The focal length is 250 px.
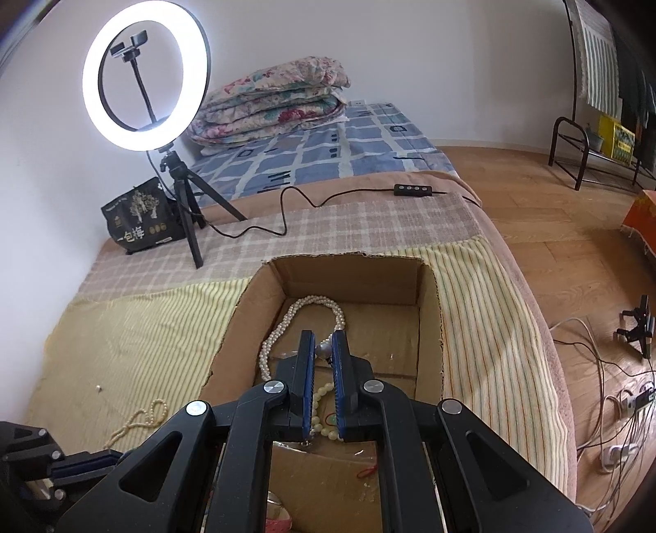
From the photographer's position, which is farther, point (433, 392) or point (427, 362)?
point (427, 362)

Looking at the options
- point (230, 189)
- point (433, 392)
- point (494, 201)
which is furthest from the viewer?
point (494, 201)

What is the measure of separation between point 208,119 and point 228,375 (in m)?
1.10

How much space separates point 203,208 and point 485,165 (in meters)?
1.37

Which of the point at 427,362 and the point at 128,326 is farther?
the point at 128,326

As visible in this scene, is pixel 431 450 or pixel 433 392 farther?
pixel 433 392

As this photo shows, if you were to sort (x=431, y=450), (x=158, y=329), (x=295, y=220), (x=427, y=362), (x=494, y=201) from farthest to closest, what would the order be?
(x=494, y=201) → (x=295, y=220) → (x=158, y=329) → (x=427, y=362) → (x=431, y=450)

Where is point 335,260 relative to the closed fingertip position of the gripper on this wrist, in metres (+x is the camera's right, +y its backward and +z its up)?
(0.011, -0.110, 0.048)

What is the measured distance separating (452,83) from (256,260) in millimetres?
1519

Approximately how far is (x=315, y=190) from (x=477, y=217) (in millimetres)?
302

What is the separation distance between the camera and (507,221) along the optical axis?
77.1cm

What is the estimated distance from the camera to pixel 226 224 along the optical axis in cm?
46.2

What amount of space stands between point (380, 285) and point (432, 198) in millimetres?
230

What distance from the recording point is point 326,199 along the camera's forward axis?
44.5cm

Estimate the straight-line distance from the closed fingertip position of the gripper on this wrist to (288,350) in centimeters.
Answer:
12.6

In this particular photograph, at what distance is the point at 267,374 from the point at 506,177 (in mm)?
1385

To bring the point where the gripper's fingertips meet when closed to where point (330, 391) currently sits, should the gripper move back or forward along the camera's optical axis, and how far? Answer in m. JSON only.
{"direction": "forward", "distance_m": 0.077}

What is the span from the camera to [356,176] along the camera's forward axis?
485 millimetres

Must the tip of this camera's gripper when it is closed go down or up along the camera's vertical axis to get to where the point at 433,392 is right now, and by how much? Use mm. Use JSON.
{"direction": "down", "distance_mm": 45}

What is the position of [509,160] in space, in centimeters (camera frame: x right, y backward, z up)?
(112.0, -110.2, 67.2)

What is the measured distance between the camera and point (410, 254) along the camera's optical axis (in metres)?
0.31

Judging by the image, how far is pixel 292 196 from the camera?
1.566ft

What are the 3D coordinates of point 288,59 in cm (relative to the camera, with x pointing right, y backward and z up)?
(-19.0, -100.6, 116.3)

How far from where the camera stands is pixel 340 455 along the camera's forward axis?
0.17m

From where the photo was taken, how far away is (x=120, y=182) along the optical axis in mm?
623

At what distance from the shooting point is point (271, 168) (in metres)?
0.68

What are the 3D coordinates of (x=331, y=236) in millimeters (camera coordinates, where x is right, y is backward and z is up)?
(13, -367, 53)
